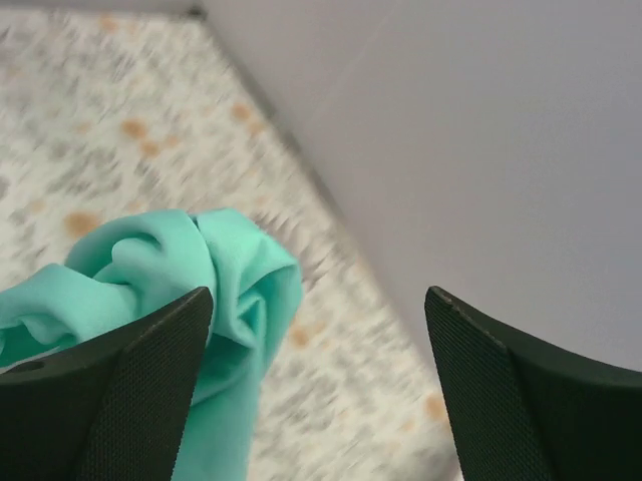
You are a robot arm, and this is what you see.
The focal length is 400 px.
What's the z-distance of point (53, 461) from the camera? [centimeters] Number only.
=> 6.5
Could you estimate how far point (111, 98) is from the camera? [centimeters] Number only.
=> 58.4
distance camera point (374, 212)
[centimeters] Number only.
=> 67.4
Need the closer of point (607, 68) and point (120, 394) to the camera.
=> point (120, 394)
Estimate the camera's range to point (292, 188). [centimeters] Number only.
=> 68.3
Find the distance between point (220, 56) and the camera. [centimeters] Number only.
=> 74.6
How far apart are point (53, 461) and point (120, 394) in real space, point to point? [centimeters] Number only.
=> 1.8
